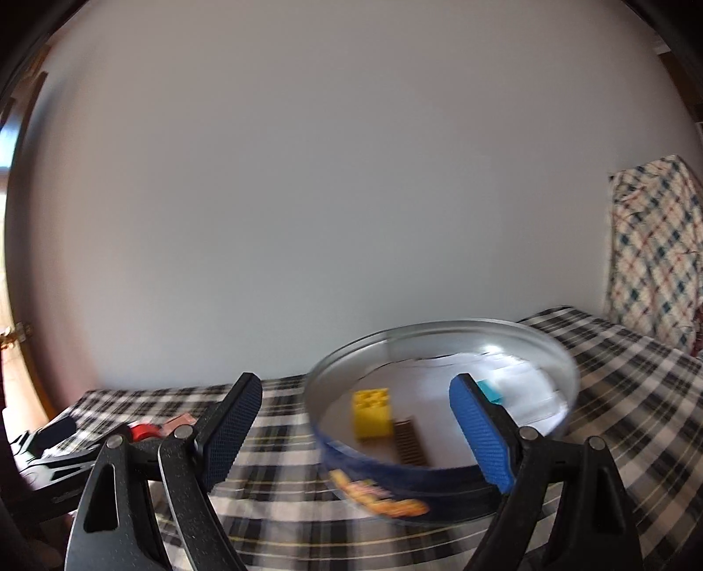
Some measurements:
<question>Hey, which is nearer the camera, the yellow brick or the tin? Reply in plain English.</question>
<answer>Weighing the yellow brick against the tin for camera distance, the nearer is the tin.</answer>
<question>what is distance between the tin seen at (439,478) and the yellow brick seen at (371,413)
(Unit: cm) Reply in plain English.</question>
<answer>The tin and the yellow brick are 10.7 centimeters apart.</answer>
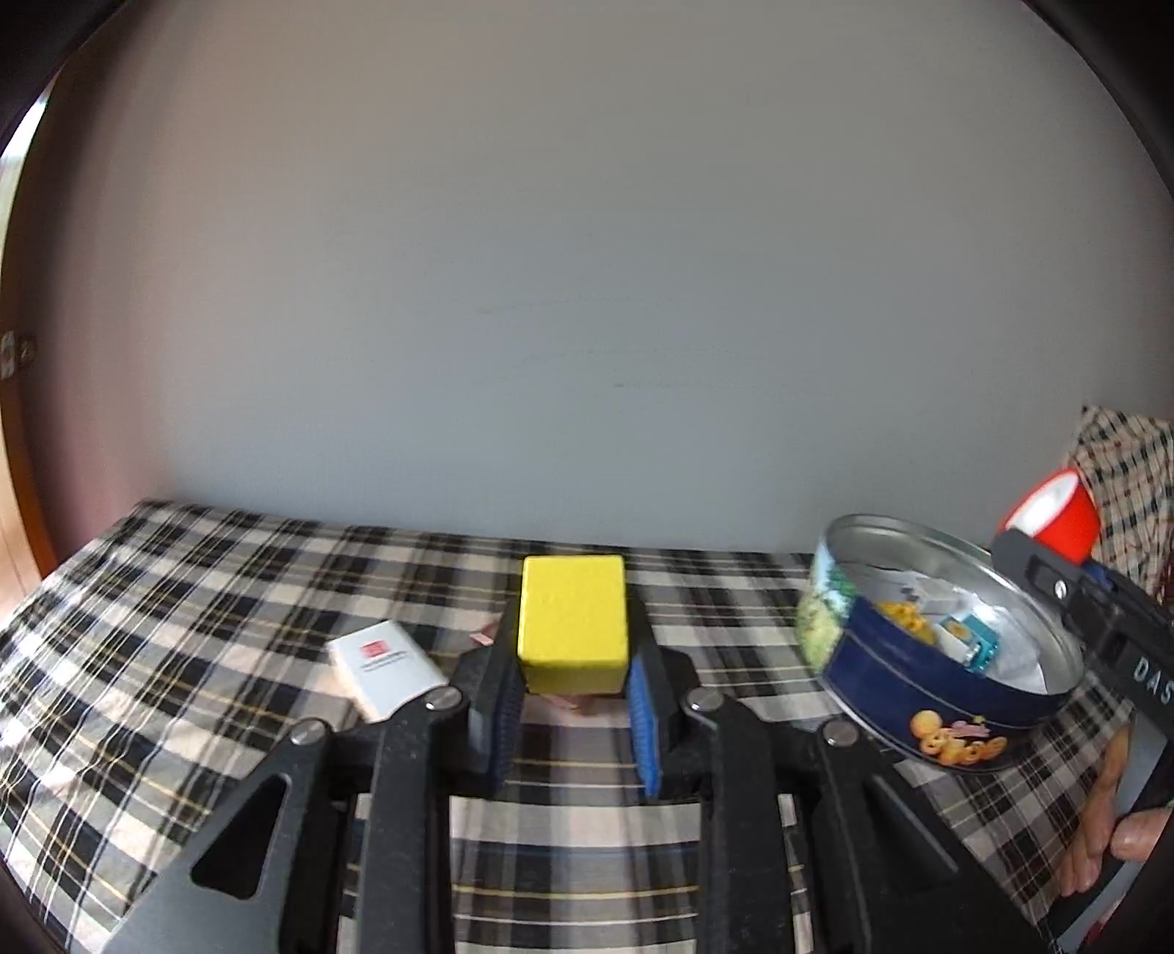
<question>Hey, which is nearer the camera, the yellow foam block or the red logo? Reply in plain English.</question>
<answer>Weighing the yellow foam block against the red logo for camera distance, the nearer is the yellow foam block.</answer>
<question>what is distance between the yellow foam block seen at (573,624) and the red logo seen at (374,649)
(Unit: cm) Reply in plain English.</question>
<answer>The yellow foam block and the red logo are 15.5 centimeters apart.</answer>
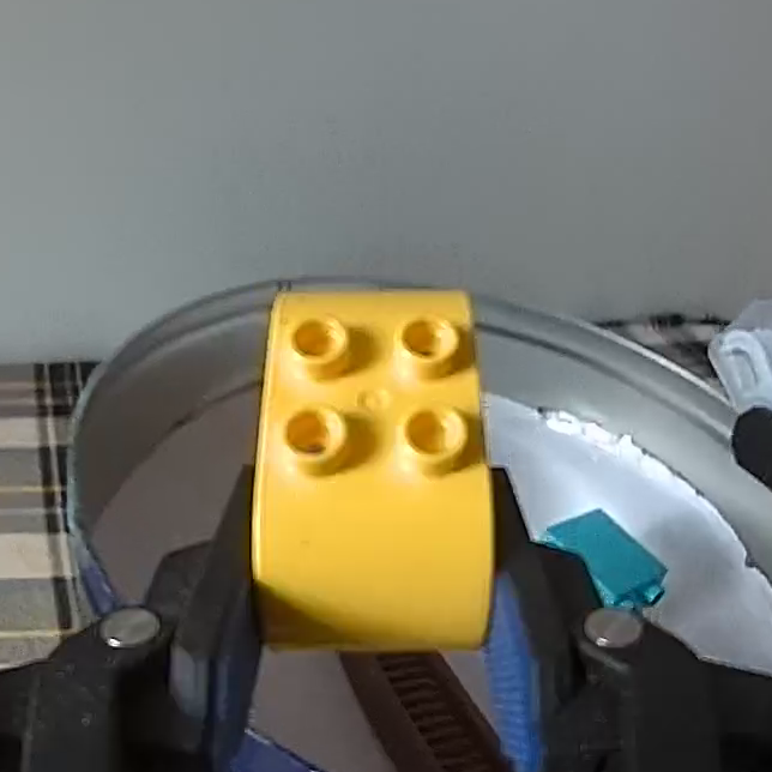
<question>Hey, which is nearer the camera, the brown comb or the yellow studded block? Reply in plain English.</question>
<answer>Weighing the brown comb against the yellow studded block for camera distance, the nearer is the yellow studded block.</answer>
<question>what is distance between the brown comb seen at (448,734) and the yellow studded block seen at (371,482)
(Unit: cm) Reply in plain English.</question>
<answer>The brown comb and the yellow studded block are 13.3 centimeters apart.</answer>
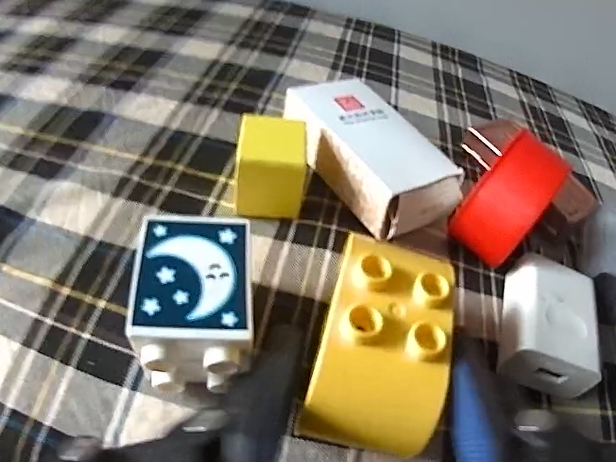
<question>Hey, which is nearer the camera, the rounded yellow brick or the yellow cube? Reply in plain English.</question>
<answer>Weighing the rounded yellow brick against the yellow cube for camera distance, the nearer is the rounded yellow brick.</answer>
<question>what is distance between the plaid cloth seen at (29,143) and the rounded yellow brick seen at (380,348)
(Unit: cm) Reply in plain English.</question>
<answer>The plaid cloth and the rounded yellow brick are 18.0 centimeters apart.</answer>
